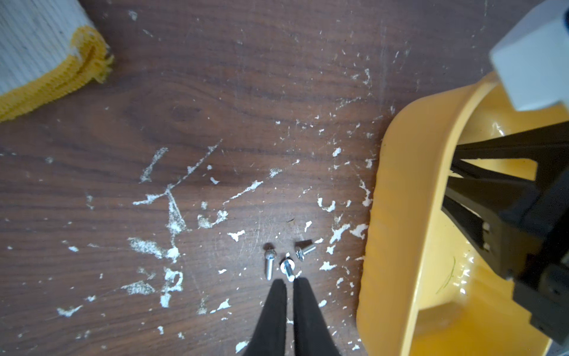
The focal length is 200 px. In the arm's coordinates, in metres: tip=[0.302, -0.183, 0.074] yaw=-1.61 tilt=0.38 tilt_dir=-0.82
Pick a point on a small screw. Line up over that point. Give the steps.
Small screw: pixel (301, 251)
Spot straight below the gripper: (264, 229)
Offset right in the image ≈ 0.028 m
Offset up in the image ≈ -0.020 m
Image right, in the arm's axes = (cos(yaw), sin(yaw)) = (cos(-1.61), sin(-1.61)) = (-0.039, -0.999)
Image up, in the arm's axes = (-sin(yaw), cos(yaw)) = (0.999, -0.039)
Move = offset right × image right + offset up × image up = 0.028 × (-0.039, -0.999) + (-0.020) × (0.999, -0.039) = (-0.021, -0.027) m
Target = tip + move = (0.302, -0.183) + (-0.021, -0.027) = (0.281, -0.210) m
Length of the move = √((-0.021)² + (-0.027)²) = 0.034 m
Lined up before the move (within 0.02 m)? 0.034 ≥ 0.02, so no
